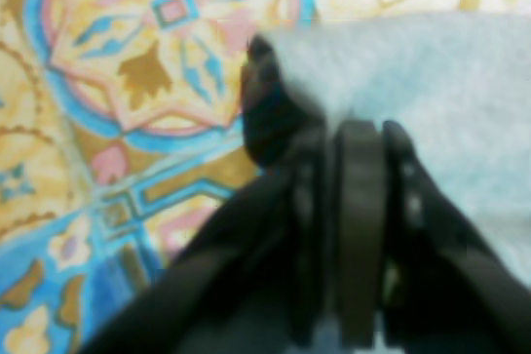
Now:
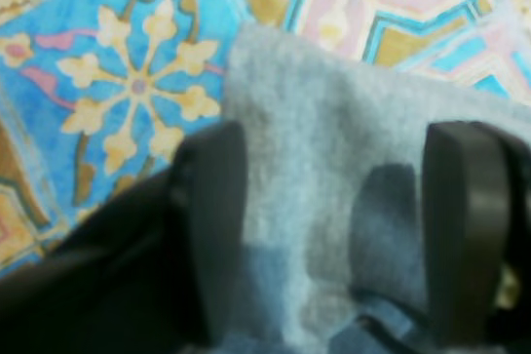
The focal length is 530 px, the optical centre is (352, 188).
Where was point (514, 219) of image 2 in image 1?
on the gripper
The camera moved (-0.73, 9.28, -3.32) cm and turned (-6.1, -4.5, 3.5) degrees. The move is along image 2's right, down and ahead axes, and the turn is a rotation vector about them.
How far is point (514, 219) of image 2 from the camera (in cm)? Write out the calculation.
Same point in image 1: it moves with the camera, so can't triangulate
Depth ≈ 8.6 cm
